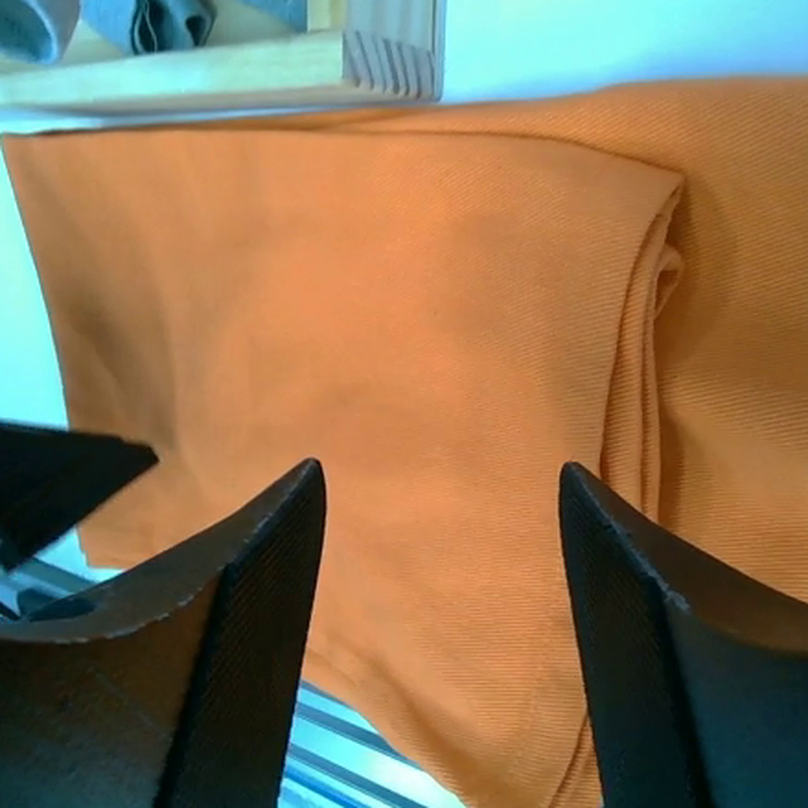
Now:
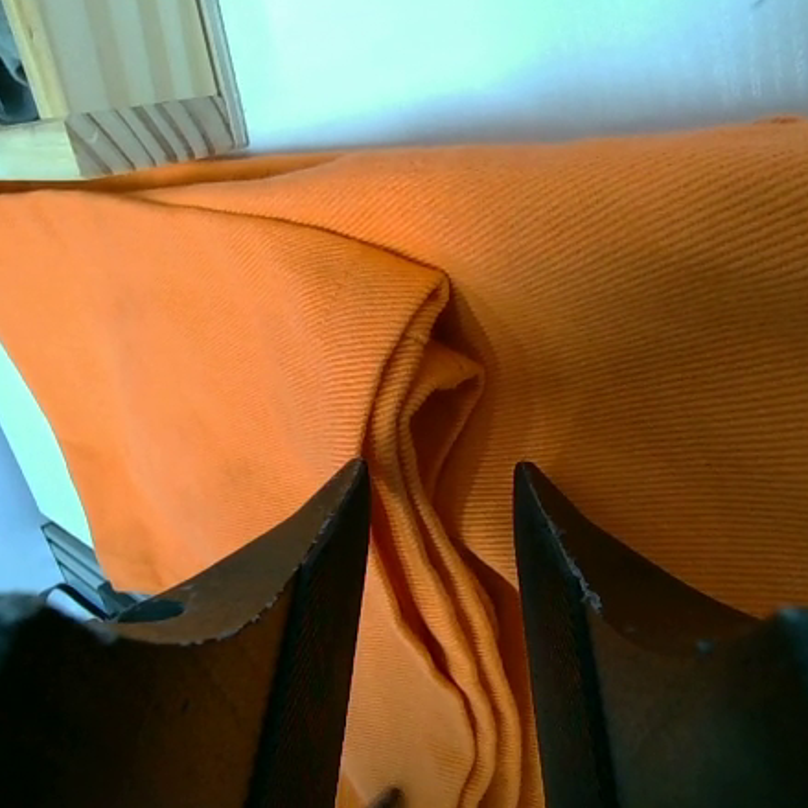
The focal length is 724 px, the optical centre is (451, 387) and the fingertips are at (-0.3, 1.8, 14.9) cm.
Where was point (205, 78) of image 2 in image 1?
[427, 35]
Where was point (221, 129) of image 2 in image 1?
[429, 80]
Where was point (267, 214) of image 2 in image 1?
[510, 131]
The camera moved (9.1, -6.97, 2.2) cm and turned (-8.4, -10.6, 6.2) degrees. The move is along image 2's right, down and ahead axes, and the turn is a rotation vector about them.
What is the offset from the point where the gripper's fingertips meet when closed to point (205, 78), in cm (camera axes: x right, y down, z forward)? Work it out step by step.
In image 1: (427, 35)
Lens distortion: small
Corrected for the turn = (427, 35) rotated by (8.4, 10.6, -6.2) degrees = (518, -113)
Shift in x = 518 - 205 = 313 px
Pixels from centre = 518 - 451 = 67 px
Depth = (focal length × move right - pixels from centre × move ahead) / shift = (724 × 9.1 - 67 × 2.2) / 313 = (6588.4 - 147.4) / 313 = 6441 / 313 = 20.6 cm
Right of the camera = (x - centre x) × depth / focal length = (205 - 451) × 20.6 / 724 = -7.0 cm
Down from the camera = (y - centre y) × depth / focal length = (78 - 387) × 20.6 / 724 = -8.8 cm
Offset = (right, down, depth) - fingertips = (-7.0, -8.8, 20.6) - (-0.3, 1.8, 14.9) = (-6.7, -10.6, 5.7) cm
Between the fingers? no
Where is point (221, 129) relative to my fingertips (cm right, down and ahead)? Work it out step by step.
In image 1: (429, 80)
Lens distortion: small
Corrected for the turn = (429, 80) rotated by (8.4, 10.6, -6.2) degrees = (525, -60)
Shift in x = 525 - 221 = 304 px
Pixels from centre = 525 - 451 = 74 px
Depth = (focal length × move right - pixels from centre × move ahead) / shift = (724 × 9.1 - 74 × 2.2) / 304 = (6588.4 - 162.8) / 304 = 6425.6 / 304 = 21.1 cm
Right of the camera = (x - centre x) × depth / focal length = (221 - 451) × 21.1 / 724 = -6.7 cm
Down from the camera = (y - centre y) × depth / focal length = (129 - 387) × 21.1 / 724 = -7.5 cm
Offset = (right, down, depth) - fingertips = (-6.7, -7.5, 21.1) - (-0.3, 1.8, 14.9) = (-6.4, -9.3, 6.2) cm
Between the fingers? no
